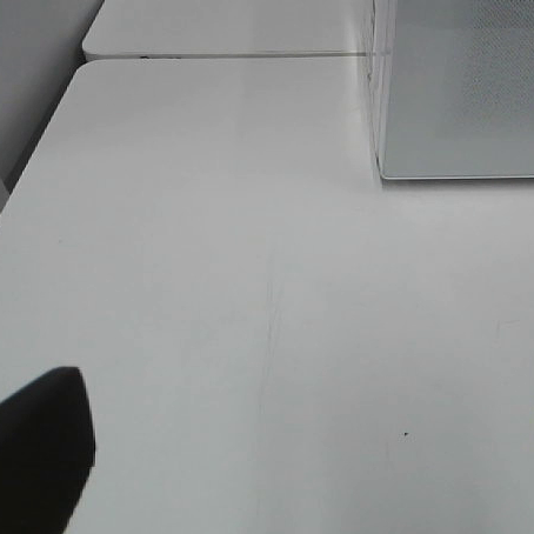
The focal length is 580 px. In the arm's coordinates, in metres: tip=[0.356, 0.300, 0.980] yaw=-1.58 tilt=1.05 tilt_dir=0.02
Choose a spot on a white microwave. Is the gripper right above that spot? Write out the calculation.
White microwave: pixel (488, 88)
Where the gripper would land: below the picture
Offset right in the picture ≈ 0.130 m
Offset up in the picture ≈ 0.339 m
Picture right, in the arm's axes = (cos(yaw), sin(yaw)) = (cos(-1.58), sin(-1.58)) = (-0.009, -1.000)
Picture up, in the arm's axes = (-sin(yaw), cos(yaw)) = (1.000, -0.009)
Move = offset right × picture right + offset up × picture up = 0.130 × (-0.009, -1.000) + 0.339 × (1.000, -0.009) = (0.338, -0.133) m
Goal = tip + move = (0.356, 0.300) + (0.338, -0.133) = (0.694, 0.167) m
Distance to move = √(0.338² + (-0.133)²) = 0.363 m
Lined up (within 0.02 m)? 0.363 ≥ 0.02, so no
